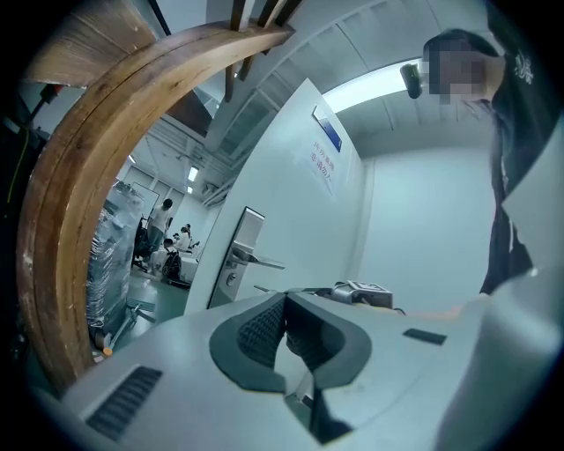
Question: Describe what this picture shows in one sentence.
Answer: A wide-angle view from a gripper shows an indoor space with a white door, a curved wooden piece on the left, a person in dark clothing on the right and more people in the room behind.

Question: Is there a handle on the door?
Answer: Yes, the door has a metal handle.

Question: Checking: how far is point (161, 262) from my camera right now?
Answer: 188.1 centimetres.

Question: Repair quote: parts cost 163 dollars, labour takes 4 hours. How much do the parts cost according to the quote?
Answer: 163 dollars

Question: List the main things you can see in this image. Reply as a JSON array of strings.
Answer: ["gripper jaws", "white door", "door handle", "sign on the door", "curved wooden piece", "plastic-wrapped stack", "person in dark clothing", "people in the background", "ceiling lights"]

